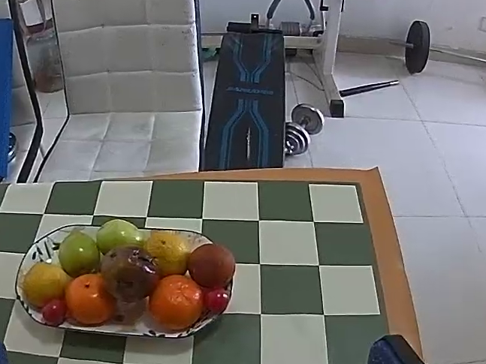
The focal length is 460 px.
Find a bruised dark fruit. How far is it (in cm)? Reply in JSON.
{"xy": [128, 269], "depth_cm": 50.3}
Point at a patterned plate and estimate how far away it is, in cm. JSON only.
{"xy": [45, 249], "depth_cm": 61.7}
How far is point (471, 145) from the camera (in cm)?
183.7
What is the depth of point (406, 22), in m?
2.219
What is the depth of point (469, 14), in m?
2.113
